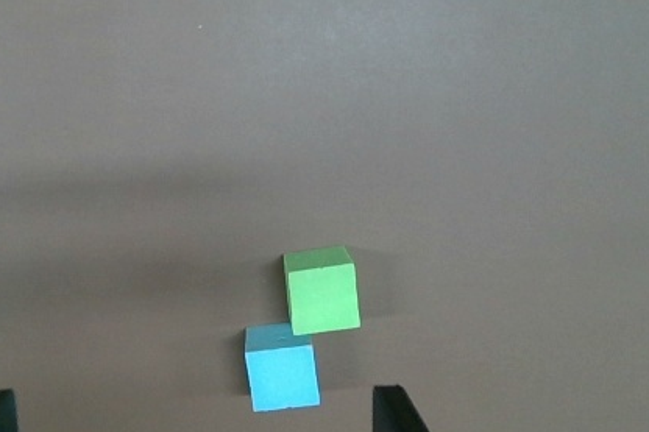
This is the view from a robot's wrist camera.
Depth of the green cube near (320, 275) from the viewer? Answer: approx. 52.8 cm
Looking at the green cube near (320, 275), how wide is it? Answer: approx. 6.1 cm
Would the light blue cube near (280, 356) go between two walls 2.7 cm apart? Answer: no
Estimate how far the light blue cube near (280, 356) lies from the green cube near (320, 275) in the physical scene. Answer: approx. 8.4 cm
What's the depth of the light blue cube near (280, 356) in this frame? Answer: approx. 54.2 cm
